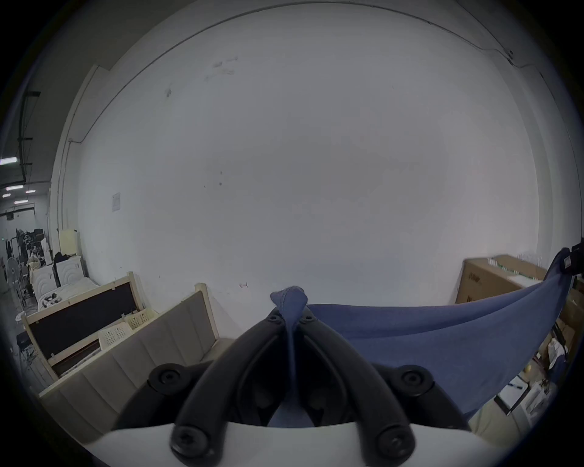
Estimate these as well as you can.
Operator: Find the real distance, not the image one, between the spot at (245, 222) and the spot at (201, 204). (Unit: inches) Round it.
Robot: 12
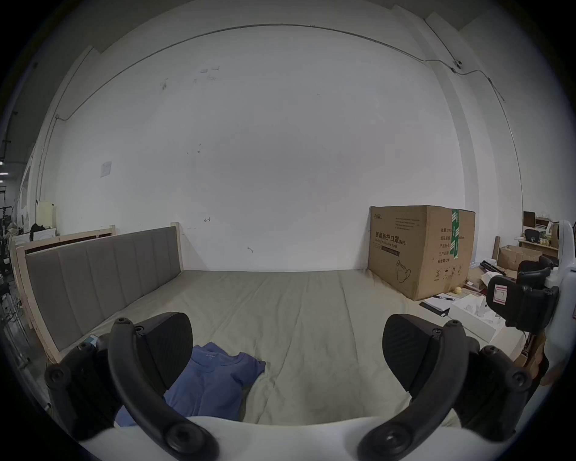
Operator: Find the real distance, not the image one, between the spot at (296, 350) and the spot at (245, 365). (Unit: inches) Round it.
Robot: 7
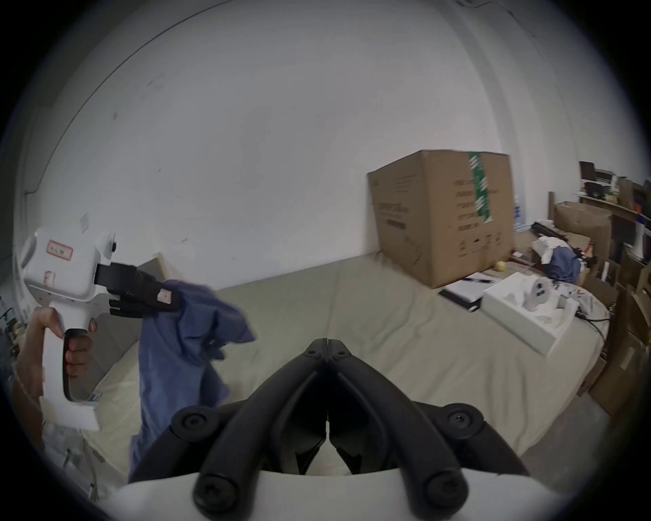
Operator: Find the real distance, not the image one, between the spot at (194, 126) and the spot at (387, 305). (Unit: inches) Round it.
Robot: 59
